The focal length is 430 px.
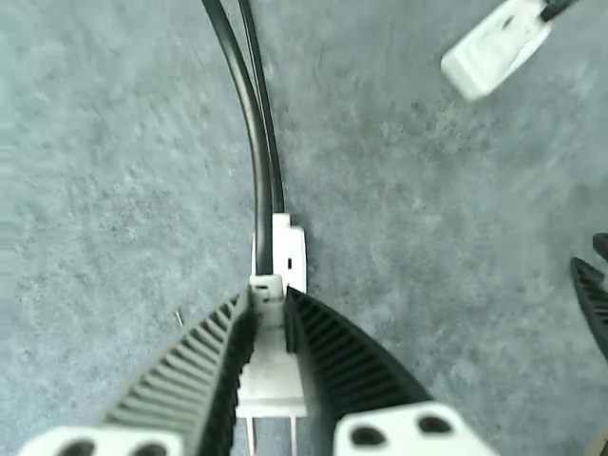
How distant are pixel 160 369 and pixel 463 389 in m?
0.220

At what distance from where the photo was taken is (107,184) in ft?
0.807

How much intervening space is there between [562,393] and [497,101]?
0.592 feet

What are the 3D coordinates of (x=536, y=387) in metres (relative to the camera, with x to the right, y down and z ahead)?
(0.142, 0.096, 0.261)

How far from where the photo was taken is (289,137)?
245 millimetres

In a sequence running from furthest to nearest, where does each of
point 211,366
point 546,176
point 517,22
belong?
point 546,176 > point 517,22 > point 211,366

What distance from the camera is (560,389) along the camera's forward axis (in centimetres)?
26.1

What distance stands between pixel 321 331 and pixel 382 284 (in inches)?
5.93

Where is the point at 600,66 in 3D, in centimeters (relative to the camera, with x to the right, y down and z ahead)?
(17.1, -9.2, 24.4)

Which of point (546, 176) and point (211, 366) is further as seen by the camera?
point (546, 176)

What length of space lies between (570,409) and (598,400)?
18 millimetres

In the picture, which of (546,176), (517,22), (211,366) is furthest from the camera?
(546,176)

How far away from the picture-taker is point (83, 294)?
251mm

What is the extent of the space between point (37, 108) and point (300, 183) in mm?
153

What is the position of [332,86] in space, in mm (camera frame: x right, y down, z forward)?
(17, -80, 243)

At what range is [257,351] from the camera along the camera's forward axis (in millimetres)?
125

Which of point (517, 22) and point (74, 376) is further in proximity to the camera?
point (74, 376)

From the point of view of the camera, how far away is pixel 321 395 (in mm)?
88

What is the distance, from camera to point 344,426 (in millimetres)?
74

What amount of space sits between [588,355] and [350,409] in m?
0.246

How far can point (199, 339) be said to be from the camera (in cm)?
10.5

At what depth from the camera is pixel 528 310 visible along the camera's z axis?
0.257m
